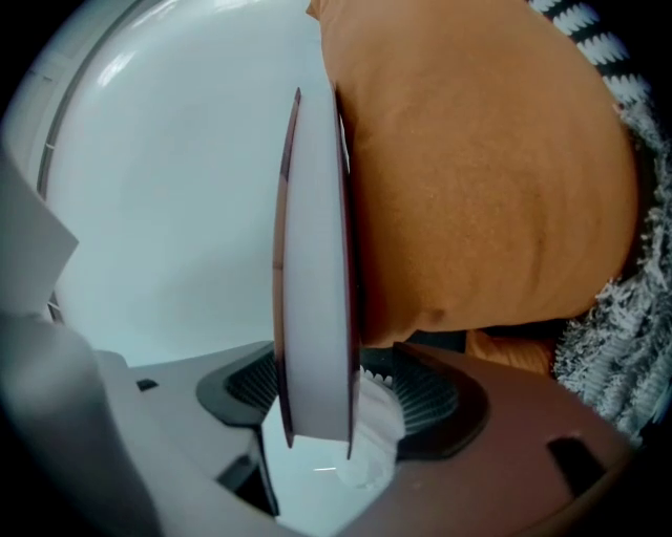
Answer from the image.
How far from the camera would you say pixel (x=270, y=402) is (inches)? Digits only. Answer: 2.6
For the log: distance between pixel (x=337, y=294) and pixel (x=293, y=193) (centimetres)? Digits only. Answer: 4.9
